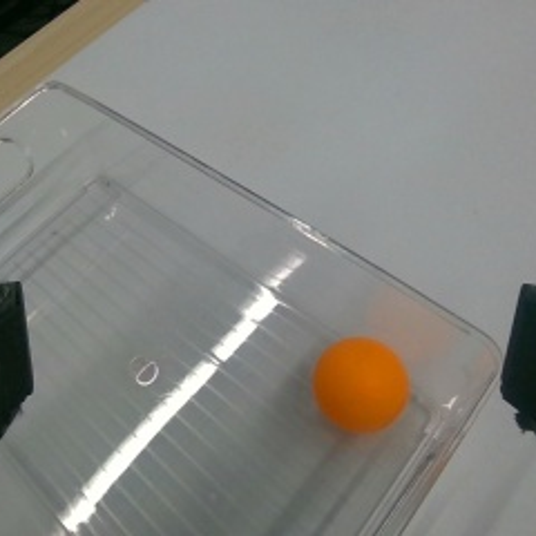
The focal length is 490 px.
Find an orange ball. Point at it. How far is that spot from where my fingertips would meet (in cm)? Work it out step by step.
Where the fingertips would meet: pixel (264, 300), depth ≈ 11.4 cm
Orange ball: pixel (360, 378), depth ≈ 20.0 cm
Ahead = object depth − fingertip depth = 20.0 − 11.4 = 8.6 cm
Right of the fingertips ≈ 4.7 cm
Down from the fingertips ≈ 3.8 cm
Total distance = √(ahead² + right² + down²) = √(8.6² + 4.7² + 3.8²) = 10.5 cm
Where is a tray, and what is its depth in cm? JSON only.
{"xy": [195, 295], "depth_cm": 27.6}
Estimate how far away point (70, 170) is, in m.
0.35
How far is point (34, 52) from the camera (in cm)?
46.8
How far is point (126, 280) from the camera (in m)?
0.29
